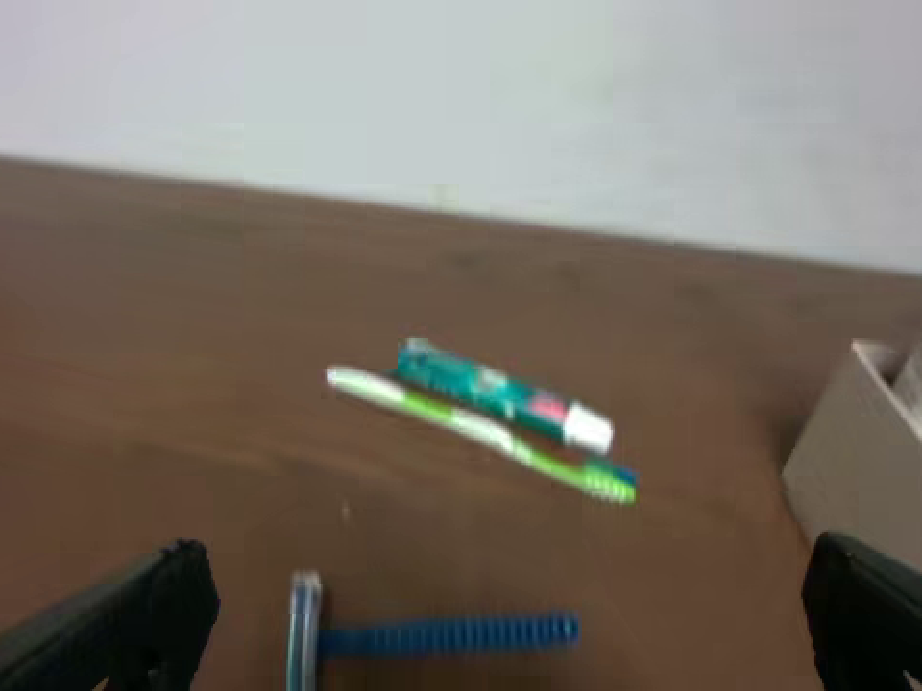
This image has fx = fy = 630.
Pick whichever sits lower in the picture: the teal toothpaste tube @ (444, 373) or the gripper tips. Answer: The gripper tips
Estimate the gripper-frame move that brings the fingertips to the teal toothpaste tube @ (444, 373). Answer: Left 3 cm, then down 11 cm, then forward 26 cm
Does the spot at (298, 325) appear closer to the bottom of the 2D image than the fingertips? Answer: No
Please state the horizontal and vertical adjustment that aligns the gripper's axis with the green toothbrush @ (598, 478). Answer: Right 5 cm, then down 13 cm
